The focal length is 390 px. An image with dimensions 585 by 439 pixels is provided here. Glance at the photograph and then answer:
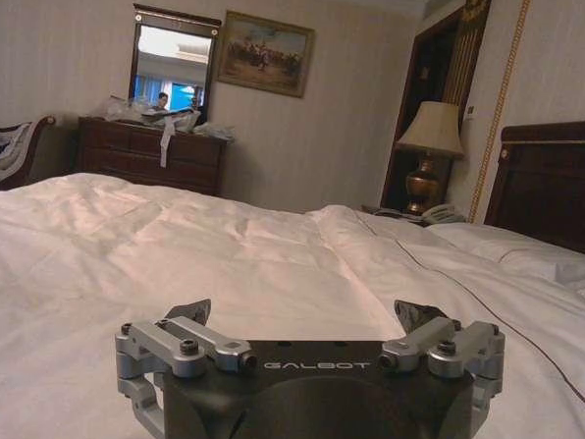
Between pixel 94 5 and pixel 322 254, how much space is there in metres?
3.507

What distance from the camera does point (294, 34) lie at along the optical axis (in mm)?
3544

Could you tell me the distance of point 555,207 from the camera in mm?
1680

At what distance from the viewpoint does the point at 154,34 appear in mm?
3361

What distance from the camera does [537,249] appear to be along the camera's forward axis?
143.8 centimetres

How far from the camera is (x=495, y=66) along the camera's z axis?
234.5 centimetres

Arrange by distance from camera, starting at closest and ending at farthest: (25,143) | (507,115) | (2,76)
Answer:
(507,115), (25,143), (2,76)

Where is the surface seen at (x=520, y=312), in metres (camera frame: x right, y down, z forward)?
(0.397, 0.162, 0.671)

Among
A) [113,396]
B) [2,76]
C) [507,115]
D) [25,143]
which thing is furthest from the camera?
[2,76]

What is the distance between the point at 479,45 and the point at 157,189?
2270mm

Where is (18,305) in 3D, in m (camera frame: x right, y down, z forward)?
(-0.390, 0.123, 0.534)

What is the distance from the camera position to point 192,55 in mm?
3438

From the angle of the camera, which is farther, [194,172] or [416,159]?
[416,159]

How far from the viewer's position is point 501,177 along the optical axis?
2.037 meters

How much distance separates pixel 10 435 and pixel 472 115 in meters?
2.749

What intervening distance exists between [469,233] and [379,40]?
8.659 ft

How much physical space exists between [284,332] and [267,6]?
358.7cm

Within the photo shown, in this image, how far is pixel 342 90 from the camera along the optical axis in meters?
3.701

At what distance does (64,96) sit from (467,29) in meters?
3.382

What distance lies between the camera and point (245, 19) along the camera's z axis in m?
3.467

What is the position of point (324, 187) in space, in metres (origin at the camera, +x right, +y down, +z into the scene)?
(0.318, -0.325, 3.869)

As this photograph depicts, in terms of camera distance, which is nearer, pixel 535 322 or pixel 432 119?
pixel 535 322

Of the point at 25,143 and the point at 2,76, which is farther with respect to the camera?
the point at 2,76
